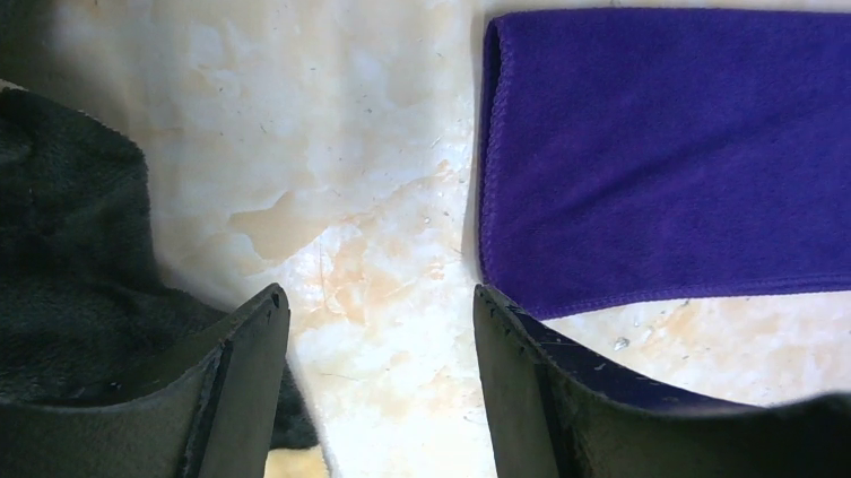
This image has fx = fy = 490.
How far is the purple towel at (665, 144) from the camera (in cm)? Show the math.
Physical span: about 14.3 cm
Edges: (665, 9), (665, 298)
Span in pixels = 298 - 9 = 289 px
Depth = focal length * physical span / span in pixels = 490 * 14.3 / 289 = 24.2 cm
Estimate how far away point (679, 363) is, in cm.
28.8
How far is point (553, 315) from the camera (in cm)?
24.8
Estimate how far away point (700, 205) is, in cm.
24.6
